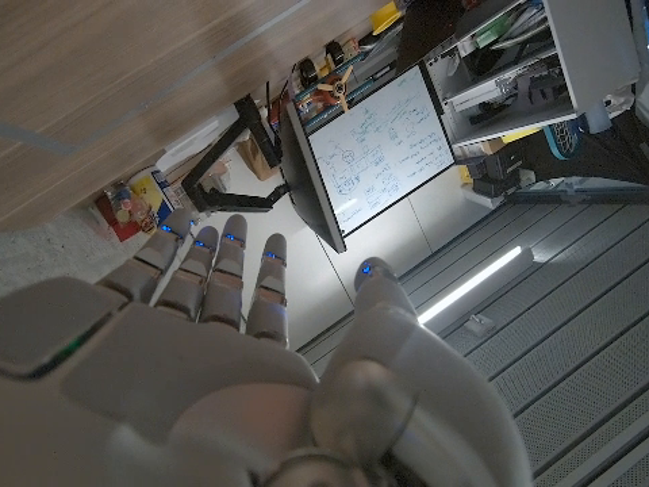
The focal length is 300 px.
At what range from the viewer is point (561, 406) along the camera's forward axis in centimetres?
143.6

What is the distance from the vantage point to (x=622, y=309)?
1.71m

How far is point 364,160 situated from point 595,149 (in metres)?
1.40

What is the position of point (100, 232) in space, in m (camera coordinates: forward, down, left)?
(0.841, -0.034, 0.700)

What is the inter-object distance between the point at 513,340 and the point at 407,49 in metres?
1.54

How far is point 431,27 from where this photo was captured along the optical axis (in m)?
0.93

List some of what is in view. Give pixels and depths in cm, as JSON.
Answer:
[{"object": "monitor", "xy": [373, 149], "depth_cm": 234.9}]

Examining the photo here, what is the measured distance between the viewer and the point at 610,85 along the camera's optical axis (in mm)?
1907

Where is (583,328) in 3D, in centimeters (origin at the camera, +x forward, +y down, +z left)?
(170.8, 39.4, -126.7)

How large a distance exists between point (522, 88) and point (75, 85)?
2568mm

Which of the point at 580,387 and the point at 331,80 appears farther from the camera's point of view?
the point at 580,387

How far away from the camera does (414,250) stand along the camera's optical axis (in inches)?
113.82

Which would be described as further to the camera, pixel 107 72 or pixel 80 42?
pixel 107 72

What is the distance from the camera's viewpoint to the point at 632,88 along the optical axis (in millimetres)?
2037

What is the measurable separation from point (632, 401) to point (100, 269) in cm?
195.6

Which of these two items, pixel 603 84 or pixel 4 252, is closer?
pixel 4 252

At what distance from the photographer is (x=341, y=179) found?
2.32 metres

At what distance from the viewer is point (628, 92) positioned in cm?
203.3
